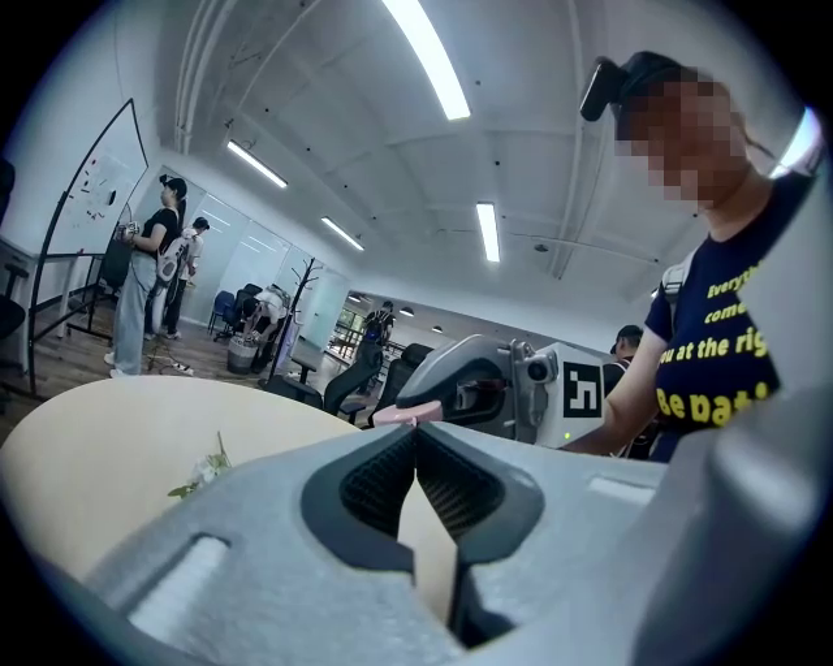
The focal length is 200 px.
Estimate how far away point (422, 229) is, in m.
4.243
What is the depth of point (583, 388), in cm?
14.4
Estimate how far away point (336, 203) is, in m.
3.848
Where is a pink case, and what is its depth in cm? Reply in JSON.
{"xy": [409, 414], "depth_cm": 12.5}
